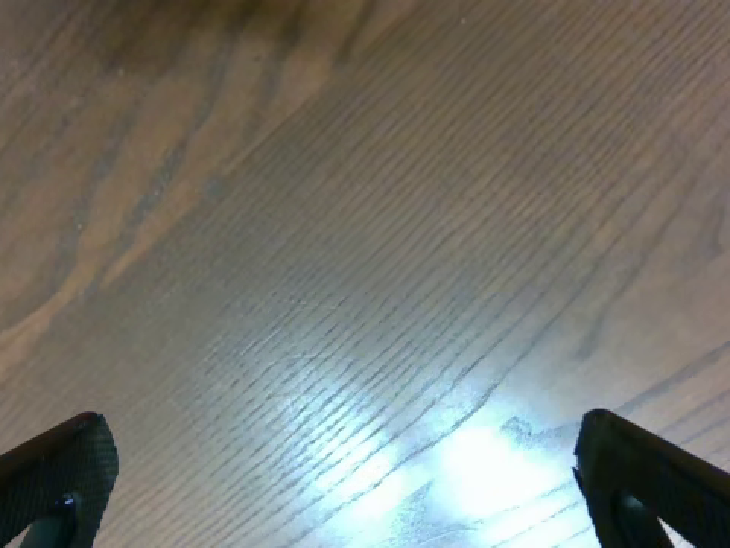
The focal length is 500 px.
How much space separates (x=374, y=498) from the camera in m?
0.256

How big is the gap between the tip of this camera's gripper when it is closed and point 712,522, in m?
0.058

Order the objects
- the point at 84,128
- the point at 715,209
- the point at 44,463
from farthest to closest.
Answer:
the point at 715,209, the point at 84,128, the point at 44,463

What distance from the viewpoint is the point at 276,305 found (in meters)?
0.228

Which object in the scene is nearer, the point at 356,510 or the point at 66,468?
the point at 66,468

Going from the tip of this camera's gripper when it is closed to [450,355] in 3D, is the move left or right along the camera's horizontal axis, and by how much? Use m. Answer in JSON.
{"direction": "right", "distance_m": 0.047}

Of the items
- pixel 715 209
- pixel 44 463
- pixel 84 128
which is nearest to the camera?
pixel 44 463

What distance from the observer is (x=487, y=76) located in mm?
213

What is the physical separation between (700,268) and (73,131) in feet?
0.958

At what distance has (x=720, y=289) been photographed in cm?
24.5

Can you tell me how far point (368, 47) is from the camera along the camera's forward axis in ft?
0.676

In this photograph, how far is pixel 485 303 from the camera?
236 mm

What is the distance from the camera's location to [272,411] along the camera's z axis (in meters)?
0.240

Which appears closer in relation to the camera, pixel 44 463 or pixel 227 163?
pixel 44 463

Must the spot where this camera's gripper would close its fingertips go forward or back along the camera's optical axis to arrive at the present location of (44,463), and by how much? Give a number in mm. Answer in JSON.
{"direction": "back", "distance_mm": 23}

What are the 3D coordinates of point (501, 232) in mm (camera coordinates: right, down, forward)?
(62, -19, 229)

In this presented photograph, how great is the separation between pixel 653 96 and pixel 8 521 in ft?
0.850

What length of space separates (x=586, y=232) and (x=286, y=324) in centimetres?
14.5

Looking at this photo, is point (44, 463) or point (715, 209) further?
point (715, 209)

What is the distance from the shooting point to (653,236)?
0.772 feet

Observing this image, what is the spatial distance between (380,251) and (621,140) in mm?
117

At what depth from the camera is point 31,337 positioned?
222 millimetres

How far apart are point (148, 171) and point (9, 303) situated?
9.1cm

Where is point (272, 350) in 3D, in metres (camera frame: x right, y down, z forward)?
(-0.044, 0.037, 0.233)

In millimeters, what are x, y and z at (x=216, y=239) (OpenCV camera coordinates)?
(-67, -15, 219)

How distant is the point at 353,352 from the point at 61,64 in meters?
0.178

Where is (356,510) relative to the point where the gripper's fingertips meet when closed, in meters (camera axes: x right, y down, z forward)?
(0.001, 0.089, 0.162)
